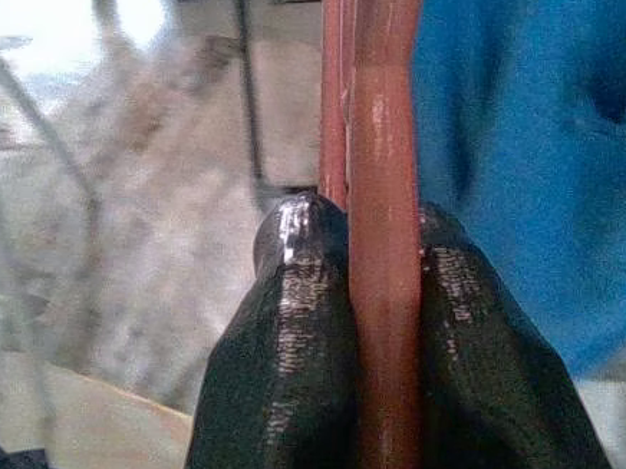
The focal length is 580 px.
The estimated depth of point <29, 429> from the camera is 80.7 centimetres.
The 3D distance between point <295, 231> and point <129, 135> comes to 114.1 centimetres.
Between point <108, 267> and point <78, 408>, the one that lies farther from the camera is point <108, 267>.
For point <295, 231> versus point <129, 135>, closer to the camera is point <295, 231>.
